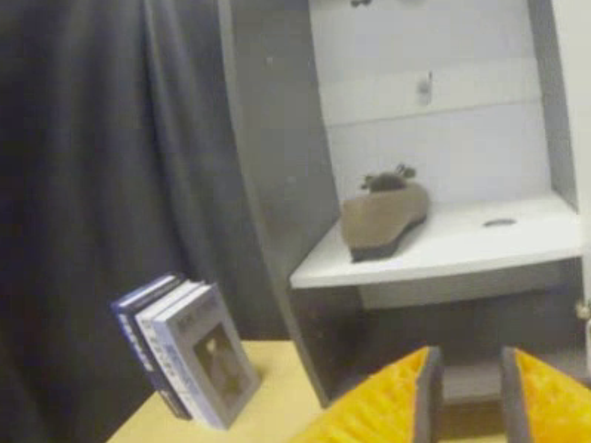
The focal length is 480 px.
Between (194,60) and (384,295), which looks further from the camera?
(194,60)

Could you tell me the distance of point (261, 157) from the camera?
1.742 feet

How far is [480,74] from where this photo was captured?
666mm

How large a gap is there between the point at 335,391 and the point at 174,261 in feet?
2.054

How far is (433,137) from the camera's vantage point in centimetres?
71.9

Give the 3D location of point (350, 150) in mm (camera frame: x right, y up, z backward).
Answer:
(86, 129, -766)

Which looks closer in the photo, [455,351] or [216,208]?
[455,351]

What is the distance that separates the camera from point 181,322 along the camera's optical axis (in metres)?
0.697

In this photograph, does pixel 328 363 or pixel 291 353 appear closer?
pixel 328 363

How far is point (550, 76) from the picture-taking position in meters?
0.561

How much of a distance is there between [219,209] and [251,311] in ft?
0.883

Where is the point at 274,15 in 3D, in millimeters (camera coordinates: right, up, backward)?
(-44, 296, -581)

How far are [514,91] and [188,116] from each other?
0.677 m

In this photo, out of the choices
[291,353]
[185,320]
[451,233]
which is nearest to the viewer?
[451,233]

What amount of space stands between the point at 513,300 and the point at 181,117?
78.7cm

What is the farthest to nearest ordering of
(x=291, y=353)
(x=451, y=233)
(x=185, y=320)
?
(x=291, y=353) > (x=185, y=320) > (x=451, y=233)

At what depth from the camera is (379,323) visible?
75.0 centimetres

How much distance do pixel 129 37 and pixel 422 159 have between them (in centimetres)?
74.5

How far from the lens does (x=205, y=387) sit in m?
0.711

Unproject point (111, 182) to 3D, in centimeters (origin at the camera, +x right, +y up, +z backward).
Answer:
(-40.8, 7.7, -100.7)

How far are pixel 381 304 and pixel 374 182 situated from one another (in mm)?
288

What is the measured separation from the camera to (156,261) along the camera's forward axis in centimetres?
109.6

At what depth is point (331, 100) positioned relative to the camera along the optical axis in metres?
0.750
